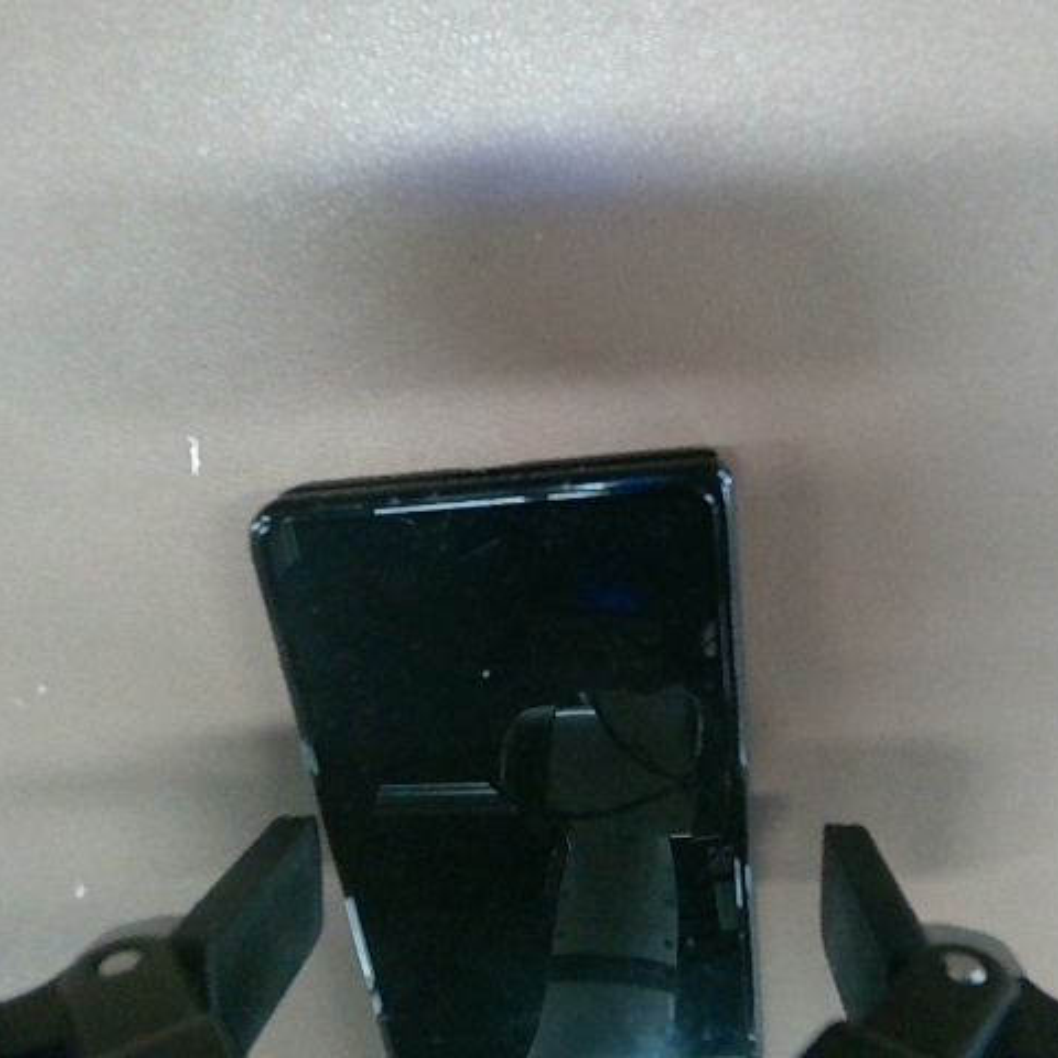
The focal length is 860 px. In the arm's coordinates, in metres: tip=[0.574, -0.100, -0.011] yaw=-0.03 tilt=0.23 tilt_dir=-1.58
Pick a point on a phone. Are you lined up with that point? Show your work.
Phone: at (510, 748)
Spot straight below the gripper: (579, 842)
Offset right in the picture ≈ -0.009 m
Offset up in the picture ≈ 0.034 m
Picture right, in the arm's axes = (cos(yaw), sin(yaw)) = (cos(-0.03), sin(-0.03)) = (1.000, -0.030)
Picture up, in the arm's axes = (-sin(yaw), cos(yaw)) = (0.030, 1.000)
Move = offset right × picture right + offset up × picture up = -0.009 × (1.000, -0.030) + 0.034 × (0.030, 1.000) = (-0.008, 0.034) m
New position = tip + move = (0.574, -0.100) + (-0.008, 0.034) = (0.566, -0.066) m
Length of the move = √((-0.008)² + 0.034²) = 0.035 m
Lined up (within 0.02 m)? 0.035 ≥ 0.02, so no
